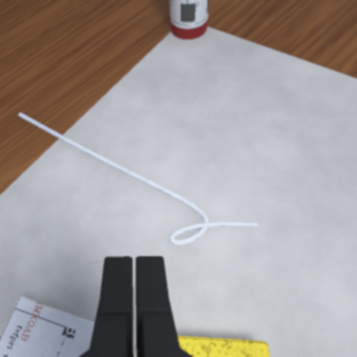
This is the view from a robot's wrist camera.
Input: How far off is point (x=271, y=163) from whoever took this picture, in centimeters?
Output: 32.5
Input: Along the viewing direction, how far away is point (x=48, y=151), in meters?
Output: 0.337
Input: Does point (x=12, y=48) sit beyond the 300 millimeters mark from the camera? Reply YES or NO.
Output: YES.
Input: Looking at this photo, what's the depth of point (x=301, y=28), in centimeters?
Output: 42.4
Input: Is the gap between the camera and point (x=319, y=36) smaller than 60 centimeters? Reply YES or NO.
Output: YES.
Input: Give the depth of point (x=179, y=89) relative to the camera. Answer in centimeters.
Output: 37.7
